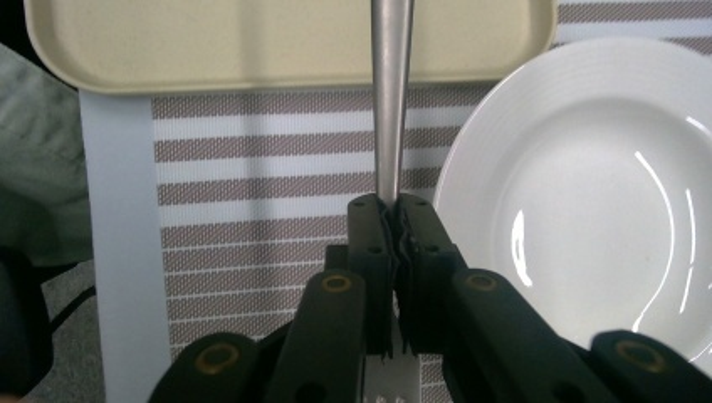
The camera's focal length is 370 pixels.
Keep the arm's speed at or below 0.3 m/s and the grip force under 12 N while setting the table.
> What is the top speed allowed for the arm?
0.3 m/s
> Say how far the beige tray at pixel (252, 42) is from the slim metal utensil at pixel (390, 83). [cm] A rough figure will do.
They're about 14 cm apart.
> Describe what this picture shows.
A dark gripper holds a slim metal utensil above a striped placemat, with a beige tray and a white dish nearby.
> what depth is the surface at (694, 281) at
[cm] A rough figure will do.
Looks like 21 cm.
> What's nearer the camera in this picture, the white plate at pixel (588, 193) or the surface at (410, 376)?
The surface at (410, 376), I think.
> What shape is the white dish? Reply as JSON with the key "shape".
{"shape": "round"}
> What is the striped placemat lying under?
The striped placemat is under the tray and the dish.
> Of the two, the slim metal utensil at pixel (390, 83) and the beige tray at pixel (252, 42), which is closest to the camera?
That would be the slim metal utensil.
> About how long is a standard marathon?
A standard marathon is about 42.2 kilometres long.
